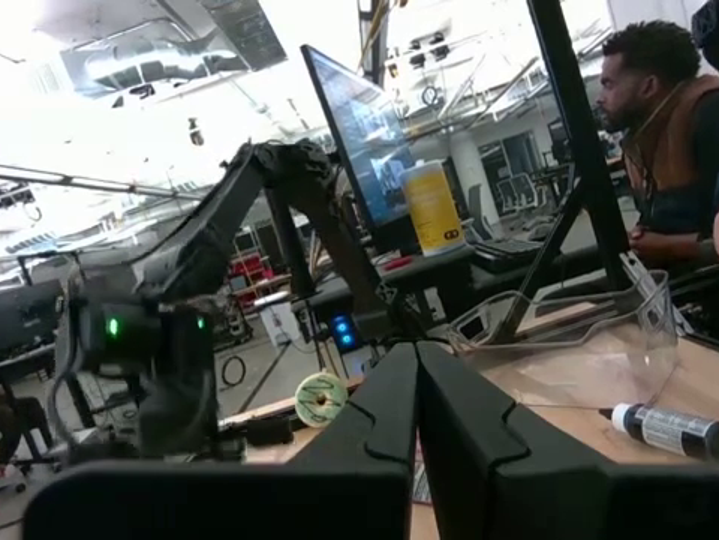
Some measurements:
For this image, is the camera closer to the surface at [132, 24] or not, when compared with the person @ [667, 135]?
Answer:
No
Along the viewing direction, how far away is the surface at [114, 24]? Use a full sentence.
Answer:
Measured from the camera, the surface at [114, 24] is 3.612m away.
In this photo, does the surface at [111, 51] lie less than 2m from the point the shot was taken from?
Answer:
No
